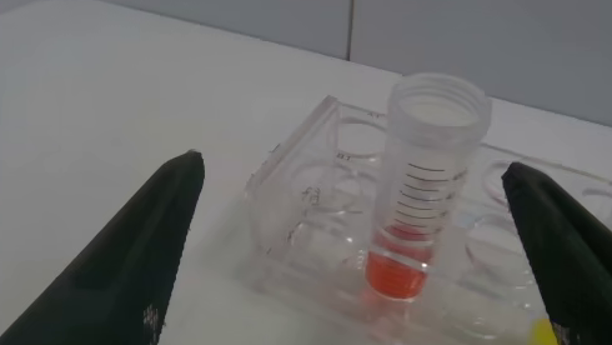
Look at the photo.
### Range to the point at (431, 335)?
18.7 centimeters.

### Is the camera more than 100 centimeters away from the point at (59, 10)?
No.

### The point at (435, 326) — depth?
18.9 centimeters.

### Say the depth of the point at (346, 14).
37.7 centimeters.

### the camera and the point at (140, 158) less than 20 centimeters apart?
No.

